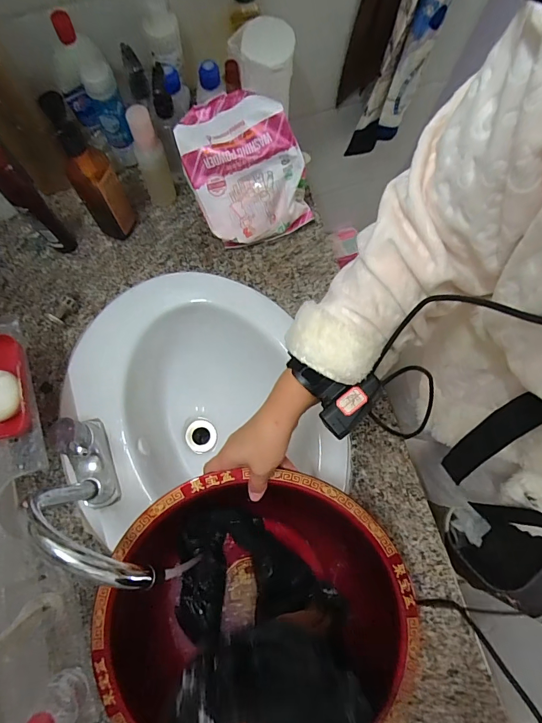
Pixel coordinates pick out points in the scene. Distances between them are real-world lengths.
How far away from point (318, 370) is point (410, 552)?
38.8 cm

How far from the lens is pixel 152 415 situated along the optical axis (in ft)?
2.44

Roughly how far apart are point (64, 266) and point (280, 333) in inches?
15.79

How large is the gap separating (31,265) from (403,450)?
0.71m

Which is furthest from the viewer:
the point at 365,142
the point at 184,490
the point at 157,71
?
the point at 365,142

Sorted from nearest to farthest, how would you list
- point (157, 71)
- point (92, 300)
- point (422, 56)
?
point (157, 71)
point (92, 300)
point (422, 56)

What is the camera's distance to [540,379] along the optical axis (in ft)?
0.91

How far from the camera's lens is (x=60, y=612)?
1.454 ft

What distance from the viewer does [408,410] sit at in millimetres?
690

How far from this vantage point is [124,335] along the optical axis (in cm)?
67.5

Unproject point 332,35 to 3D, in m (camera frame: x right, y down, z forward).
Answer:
(0.140, -0.746, 0.994)

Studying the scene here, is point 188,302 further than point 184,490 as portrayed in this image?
Yes

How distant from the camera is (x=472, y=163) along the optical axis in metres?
0.28

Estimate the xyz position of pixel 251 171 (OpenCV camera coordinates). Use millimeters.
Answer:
(-31, -285, 628)

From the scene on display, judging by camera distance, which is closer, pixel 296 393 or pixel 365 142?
pixel 296 393

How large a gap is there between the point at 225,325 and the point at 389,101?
61.9 cm

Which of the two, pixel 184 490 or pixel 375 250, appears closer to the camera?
pixel 375 250

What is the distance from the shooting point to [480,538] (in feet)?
4.08

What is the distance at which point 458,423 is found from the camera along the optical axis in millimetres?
478

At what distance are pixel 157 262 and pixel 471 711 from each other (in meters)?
0.86

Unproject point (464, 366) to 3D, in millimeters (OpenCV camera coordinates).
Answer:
(226, 8, 479)

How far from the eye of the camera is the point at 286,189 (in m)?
0.65

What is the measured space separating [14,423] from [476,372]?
0.57 meters
